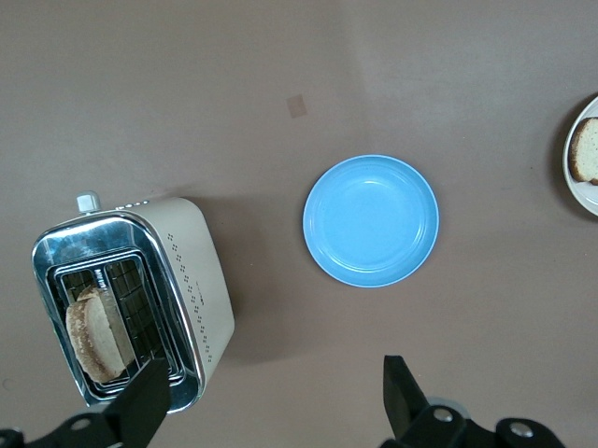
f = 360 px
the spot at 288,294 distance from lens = 584 mm
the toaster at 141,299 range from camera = 431 mm
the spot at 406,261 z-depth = 554 mm
